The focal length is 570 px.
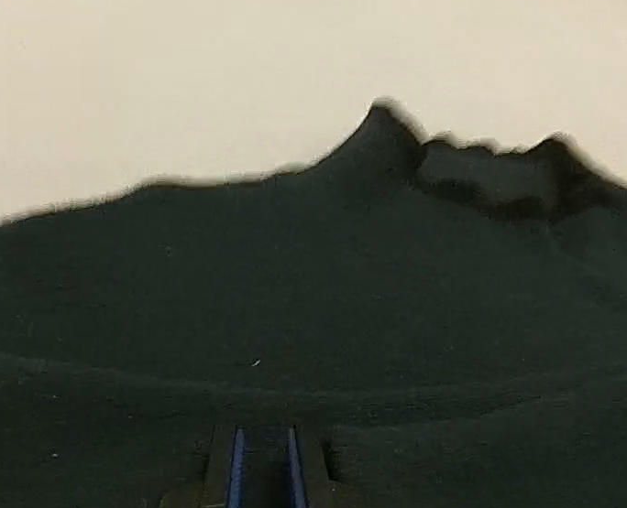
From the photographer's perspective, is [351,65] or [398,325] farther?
[351,65]

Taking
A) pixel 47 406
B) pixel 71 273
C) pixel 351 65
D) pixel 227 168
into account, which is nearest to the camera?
pixel 47 406

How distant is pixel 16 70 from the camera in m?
0.257

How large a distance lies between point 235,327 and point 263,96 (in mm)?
141

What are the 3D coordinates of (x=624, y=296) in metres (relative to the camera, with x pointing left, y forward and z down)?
(-0.131, 0.213, 0.015)

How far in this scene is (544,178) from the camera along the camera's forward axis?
0.823 feet

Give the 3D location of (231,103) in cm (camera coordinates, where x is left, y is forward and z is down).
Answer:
(3.7, 25.9, -7.1)

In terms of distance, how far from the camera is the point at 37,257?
17.4 cm

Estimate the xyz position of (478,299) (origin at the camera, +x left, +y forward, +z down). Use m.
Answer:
(-0.058, 0.194, 0.015)

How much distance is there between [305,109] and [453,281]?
0.117 m

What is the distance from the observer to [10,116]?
0.228m

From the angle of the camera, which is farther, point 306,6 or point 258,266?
point 306,6

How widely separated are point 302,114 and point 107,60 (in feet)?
0.358

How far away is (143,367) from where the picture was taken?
0.491 feet

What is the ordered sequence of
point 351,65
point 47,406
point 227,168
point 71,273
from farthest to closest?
point 351,65 > point 227,168 > point 71,273 > point 47,406

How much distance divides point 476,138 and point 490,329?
12.9 cm

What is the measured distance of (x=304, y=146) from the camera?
24.5 centimetres

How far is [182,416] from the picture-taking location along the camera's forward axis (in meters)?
0.139

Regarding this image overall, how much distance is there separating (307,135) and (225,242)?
81 millimetres

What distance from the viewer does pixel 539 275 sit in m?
0.209

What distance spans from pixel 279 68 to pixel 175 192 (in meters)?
0.120

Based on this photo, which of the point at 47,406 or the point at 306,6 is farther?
the point at 306,6

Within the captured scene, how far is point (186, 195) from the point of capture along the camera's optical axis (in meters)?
0.206
